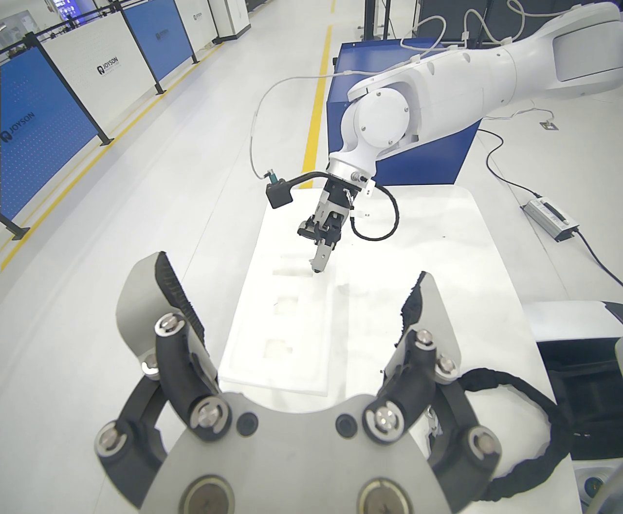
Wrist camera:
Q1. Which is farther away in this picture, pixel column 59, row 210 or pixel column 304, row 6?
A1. pixel column 304, row 6

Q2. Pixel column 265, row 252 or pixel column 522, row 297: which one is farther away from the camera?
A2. pixel column 522, row 297

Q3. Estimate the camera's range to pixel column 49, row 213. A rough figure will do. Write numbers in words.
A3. two hundred three centimetres

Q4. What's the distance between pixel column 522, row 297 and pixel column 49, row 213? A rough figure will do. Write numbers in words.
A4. three hundred fifty-nine centimetres

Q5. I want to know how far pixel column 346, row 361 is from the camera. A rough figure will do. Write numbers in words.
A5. forty-four centimetres

